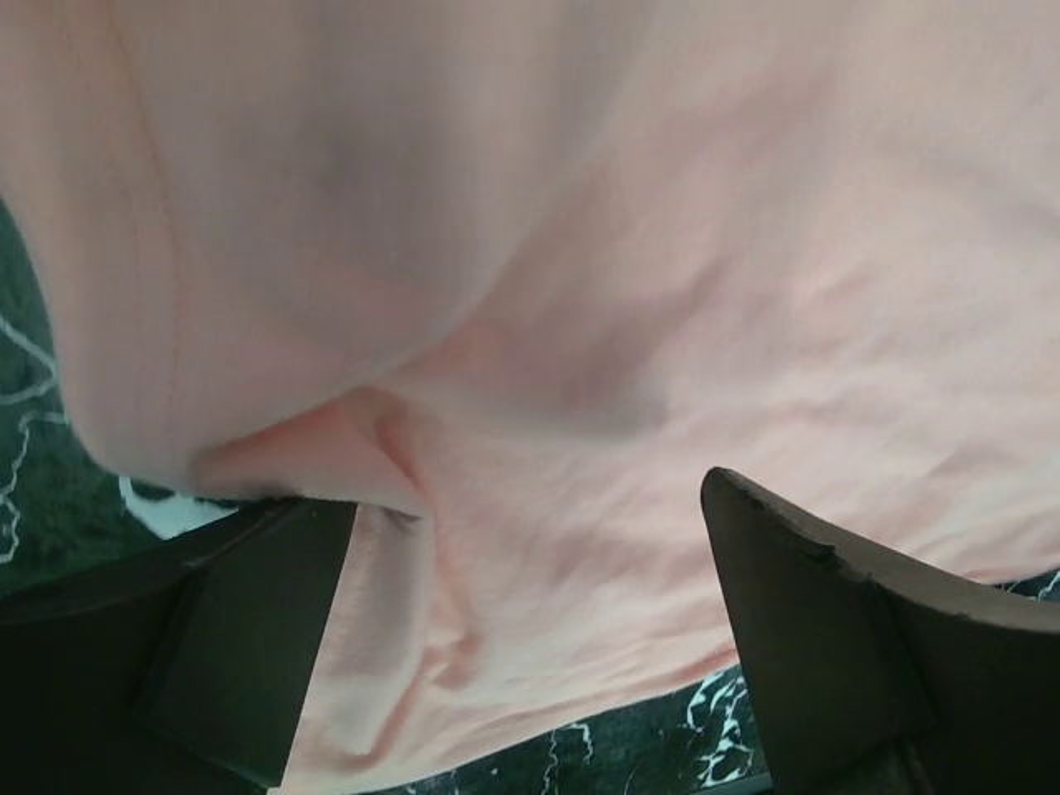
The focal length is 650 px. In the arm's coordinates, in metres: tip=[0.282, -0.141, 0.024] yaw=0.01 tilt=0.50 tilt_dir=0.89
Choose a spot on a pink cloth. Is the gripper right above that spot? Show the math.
Pink cloth: pixel (481, 272)
Spot straight below the gripper: (503, 451)
Offset right in the picture ≈ -0.006 m
Offset up in the picture ≈ 0.047 m
Picture right, in the arm's axes = (cos(yaw), sin(yaw)) = (cos(0.01), sin(0.01)) = (1.000, 0.010)
Picture up, in the arm's axes = (-sin(yaw), cos(yaw)) = (-0.010, 1.000)
Move = offset right · picture right + offset up · picture up = -0.006 · (1.000, 0.010) + 0.047 · (-0.010, 1.000) = (-0.006, 0.047) m
Target = tip + move = (0.282, -0.141) + (-0.006, 0.047) = (0.276, -0.094) m
Length of the move = √((-0.006)² + 0.047²) = 0.047 m
Lined up (within 0.02 m)? 0.047 ≥ 0.02, so no
